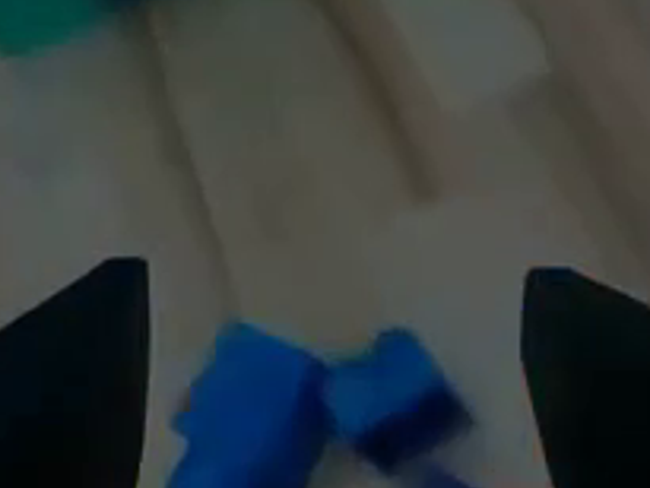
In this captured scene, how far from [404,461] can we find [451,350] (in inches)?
1.43

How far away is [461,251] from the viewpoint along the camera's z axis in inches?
13.22

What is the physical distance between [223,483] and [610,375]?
0.224 metres

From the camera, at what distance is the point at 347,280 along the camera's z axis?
1.138ft

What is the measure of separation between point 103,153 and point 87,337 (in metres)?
0.343

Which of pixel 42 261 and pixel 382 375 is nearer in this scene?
pixel 382 375

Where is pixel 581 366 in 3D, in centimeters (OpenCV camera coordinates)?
(2.2, 1.0, 9.4)

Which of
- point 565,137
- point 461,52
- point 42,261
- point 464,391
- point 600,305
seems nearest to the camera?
point 600,305

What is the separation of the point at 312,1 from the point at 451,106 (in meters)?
0.086

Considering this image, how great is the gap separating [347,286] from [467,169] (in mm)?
57

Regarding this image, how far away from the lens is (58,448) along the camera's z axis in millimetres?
73

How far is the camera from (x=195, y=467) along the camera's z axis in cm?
30.3

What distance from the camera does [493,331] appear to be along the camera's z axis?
32.0cm

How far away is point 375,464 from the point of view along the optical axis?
0.306m

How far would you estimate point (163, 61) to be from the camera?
0.430 m

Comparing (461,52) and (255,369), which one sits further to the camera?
(461,52)

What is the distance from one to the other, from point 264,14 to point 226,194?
8.6cm

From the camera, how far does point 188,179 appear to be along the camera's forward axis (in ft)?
1.292

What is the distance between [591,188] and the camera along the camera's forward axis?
1.081ft

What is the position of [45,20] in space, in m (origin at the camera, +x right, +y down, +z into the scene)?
(-0.127, -0.101, 0.452)

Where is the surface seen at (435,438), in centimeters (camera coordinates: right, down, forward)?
(3.1, 5.5, 30.8)

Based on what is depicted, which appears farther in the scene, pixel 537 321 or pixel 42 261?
pixel 42 261

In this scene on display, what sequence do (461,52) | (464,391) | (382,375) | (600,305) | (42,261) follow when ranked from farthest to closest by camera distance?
(42,261) > (461,52) > (464,391) > (382,375) > (600,305)
